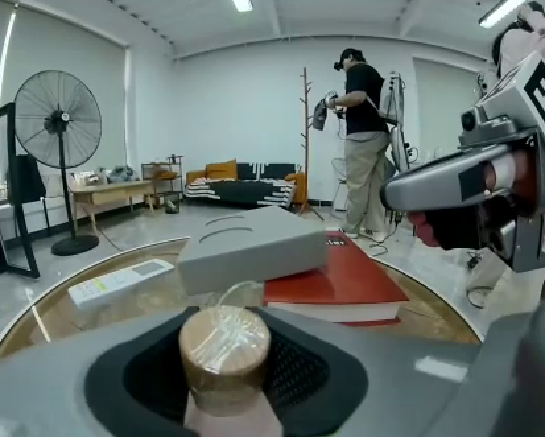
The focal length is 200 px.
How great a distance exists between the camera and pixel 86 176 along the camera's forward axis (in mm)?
1658

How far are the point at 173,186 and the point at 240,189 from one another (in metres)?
1.38

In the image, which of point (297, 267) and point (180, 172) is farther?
point (180, 172)

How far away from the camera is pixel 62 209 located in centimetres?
129.1

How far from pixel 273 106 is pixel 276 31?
115.6cm

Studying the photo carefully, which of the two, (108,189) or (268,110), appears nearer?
(108,189)

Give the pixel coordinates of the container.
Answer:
[224, 345]

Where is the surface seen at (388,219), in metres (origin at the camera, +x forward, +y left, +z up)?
(2.499, -1.478, -0.021)

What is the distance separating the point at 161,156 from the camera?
9.186ft

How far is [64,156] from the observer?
917mm

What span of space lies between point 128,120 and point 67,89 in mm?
1521

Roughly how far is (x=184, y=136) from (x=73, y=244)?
264.5cm

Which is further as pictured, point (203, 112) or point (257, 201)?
point (203, 112)

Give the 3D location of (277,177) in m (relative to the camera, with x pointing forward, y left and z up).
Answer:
(3.132, -0.093, 0.638)

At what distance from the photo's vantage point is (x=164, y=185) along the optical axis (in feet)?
9.50

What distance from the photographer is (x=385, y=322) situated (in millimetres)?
211

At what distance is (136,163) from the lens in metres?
2.32

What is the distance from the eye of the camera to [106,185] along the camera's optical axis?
161.5cm
